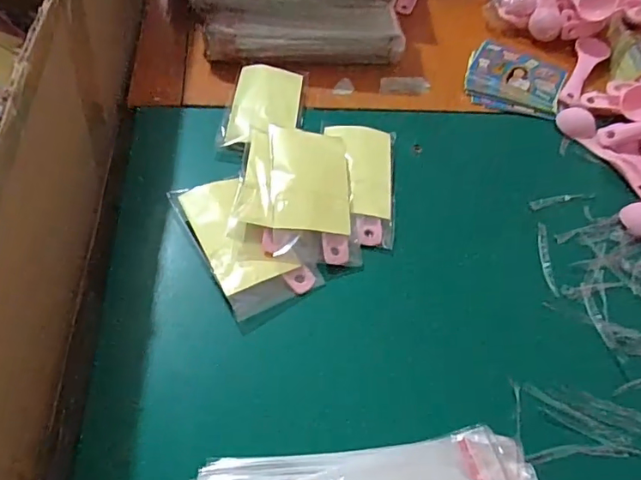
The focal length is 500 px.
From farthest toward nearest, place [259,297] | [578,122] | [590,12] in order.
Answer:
[590,12] → [578,122] → [259,297]

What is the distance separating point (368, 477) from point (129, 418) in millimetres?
147

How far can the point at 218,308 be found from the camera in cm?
33.7

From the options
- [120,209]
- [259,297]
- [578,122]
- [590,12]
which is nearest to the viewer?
[259,297]

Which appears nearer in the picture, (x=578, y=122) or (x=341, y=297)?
(x=341, y=297)

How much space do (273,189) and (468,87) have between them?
0.841 ft

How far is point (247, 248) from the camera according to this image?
1.170 feet

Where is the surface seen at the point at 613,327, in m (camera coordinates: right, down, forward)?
(0.212, 0.064, 0.373)

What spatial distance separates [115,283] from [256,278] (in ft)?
0.329

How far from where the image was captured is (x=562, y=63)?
1.768 ft

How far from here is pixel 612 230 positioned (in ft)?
1.401

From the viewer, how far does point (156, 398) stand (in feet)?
1.000

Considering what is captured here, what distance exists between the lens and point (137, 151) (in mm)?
420

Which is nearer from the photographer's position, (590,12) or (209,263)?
(209,263)

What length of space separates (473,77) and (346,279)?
0.280 metres

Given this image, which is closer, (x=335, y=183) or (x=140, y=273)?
(x=140, y=273)

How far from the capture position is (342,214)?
383 millimetres

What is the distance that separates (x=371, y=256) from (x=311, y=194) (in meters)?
0.066

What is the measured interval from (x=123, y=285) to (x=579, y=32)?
1.735ft

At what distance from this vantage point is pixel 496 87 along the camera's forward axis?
512mm

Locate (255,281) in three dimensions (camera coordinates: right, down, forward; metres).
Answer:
(-0.046, 0.029, 0.347)

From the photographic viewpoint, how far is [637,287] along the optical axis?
40.0 cm

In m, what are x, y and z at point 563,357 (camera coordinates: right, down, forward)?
(0.169, 0.082, 0.356)
